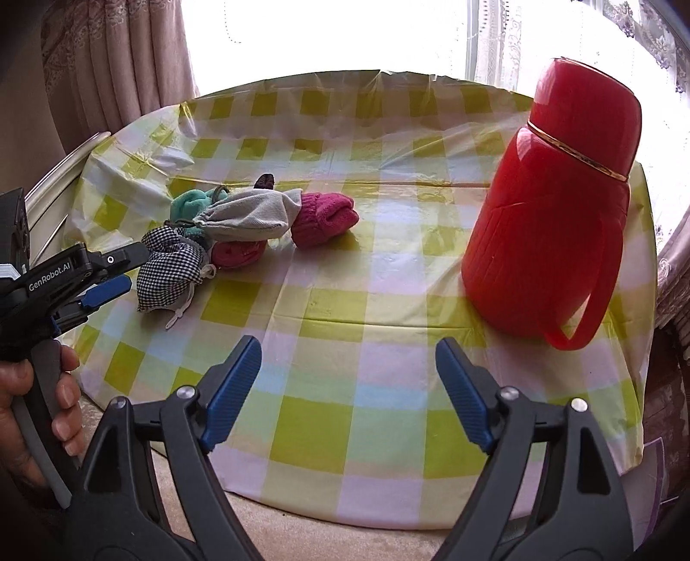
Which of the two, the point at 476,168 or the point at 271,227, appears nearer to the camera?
the point at 271,227

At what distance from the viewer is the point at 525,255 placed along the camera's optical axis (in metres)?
0.161

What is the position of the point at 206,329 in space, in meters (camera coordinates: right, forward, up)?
(-0.144, 0.236, -0.061)

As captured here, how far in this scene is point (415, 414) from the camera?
175 millimetres

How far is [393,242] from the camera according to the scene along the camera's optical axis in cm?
30.5

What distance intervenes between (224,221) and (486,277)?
251 millimetres

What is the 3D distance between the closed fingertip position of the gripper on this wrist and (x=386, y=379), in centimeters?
9.0

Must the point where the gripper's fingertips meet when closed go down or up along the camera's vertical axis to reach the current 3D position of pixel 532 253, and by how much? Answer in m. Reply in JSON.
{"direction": "up", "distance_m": 0.047}

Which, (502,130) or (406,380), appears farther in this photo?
(502,130)

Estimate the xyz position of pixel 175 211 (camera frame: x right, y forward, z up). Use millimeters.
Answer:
(-232, 295, 75)

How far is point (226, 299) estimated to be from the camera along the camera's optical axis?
26.0 centimetres

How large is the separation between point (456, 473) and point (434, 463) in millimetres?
20

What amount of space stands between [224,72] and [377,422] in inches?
30.94

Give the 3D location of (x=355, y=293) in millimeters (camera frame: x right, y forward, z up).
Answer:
(7, 258, -24)

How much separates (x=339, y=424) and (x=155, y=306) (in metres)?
0.225

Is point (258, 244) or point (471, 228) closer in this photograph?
point (258, 244)

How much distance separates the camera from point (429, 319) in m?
0.232

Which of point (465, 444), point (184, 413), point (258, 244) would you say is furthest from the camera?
point (258, 244)

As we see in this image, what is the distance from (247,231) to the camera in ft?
0.772

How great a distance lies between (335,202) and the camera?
0.878ft

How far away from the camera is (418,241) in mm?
303

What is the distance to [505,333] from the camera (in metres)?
0.213

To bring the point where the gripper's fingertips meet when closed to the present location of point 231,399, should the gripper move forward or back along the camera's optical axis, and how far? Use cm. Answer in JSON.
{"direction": "back", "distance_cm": 4.9}

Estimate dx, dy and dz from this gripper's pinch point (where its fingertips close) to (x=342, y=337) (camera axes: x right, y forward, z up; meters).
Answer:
(-0.007, 0.097, -0.024)

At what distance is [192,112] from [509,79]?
0.735m

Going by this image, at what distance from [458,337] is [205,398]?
0.679ft

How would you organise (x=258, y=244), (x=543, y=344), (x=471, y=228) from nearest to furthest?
(x=543, y=344) → (x=258, y=244) → (x=471, y=228)
